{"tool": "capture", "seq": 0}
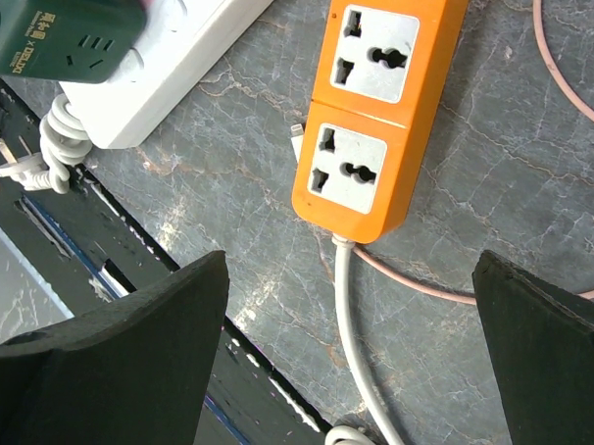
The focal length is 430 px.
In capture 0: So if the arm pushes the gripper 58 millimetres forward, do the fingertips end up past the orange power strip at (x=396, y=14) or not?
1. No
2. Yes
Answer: 1.
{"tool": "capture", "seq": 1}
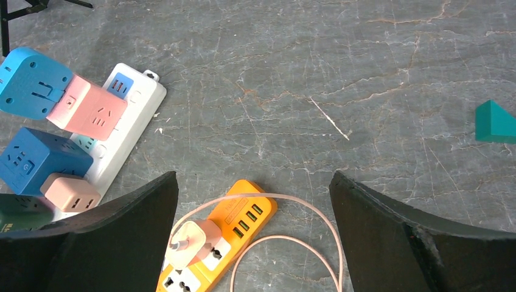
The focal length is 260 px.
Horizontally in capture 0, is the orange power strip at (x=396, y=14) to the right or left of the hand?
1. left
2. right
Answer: 2.
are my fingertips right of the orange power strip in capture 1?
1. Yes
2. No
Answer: 1.
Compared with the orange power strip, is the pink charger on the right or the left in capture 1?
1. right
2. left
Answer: 2.
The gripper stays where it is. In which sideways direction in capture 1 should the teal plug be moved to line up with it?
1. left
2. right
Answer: 1.
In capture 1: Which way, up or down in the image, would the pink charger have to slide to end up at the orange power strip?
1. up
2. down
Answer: 2.
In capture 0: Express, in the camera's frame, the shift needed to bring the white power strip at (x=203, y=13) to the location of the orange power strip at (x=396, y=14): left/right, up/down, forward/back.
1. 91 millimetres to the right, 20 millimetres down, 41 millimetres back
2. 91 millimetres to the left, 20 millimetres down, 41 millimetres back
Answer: 1.
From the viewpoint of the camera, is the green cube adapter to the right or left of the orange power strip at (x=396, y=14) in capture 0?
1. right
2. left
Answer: 2.
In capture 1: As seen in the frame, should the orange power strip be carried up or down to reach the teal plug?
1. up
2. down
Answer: 1.
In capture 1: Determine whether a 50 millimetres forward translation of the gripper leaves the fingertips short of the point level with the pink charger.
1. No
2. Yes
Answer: 2.
